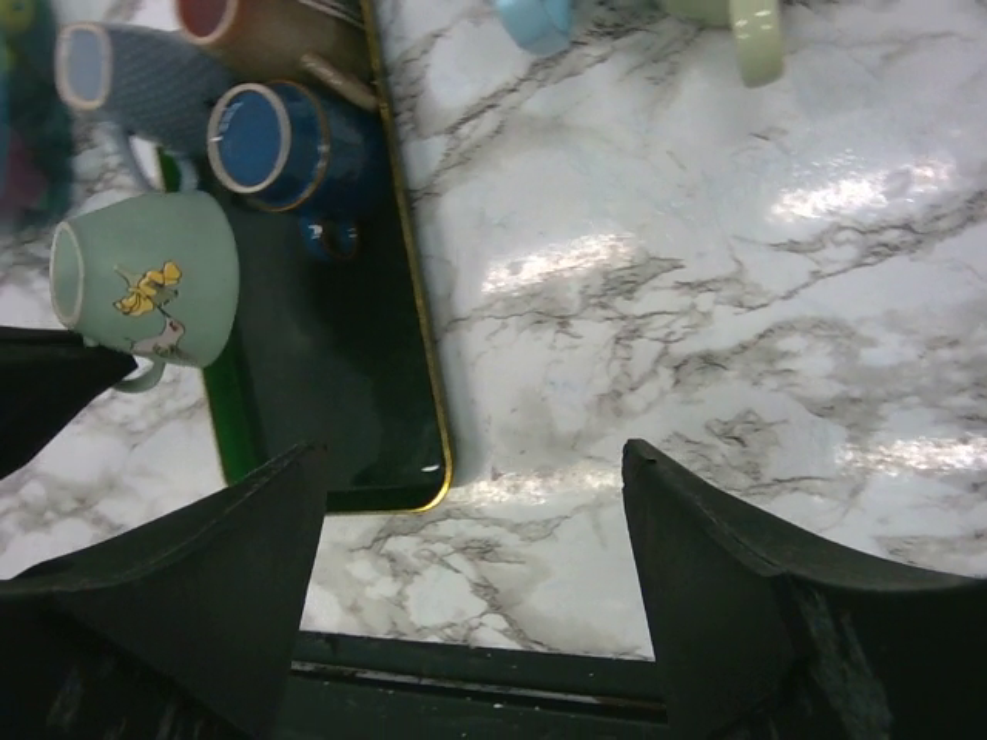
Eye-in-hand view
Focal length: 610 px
Q: After turning this image a quarter turn clockwise, is the blue mug at (296,150) above or below the pale green mug at (756,34)?
A) above B) below
A: A
Q: If this photo were flipped vertically, top to bottom, would the pale green mug at (756,34) be on the left or right side of the blue mug at (296,150)?
A) left B) right
A: B
Q: Say someone nudges the tray at (330,361) straight toward the middle of the picture. Would it slide left or right?
A) left B) right
A: B
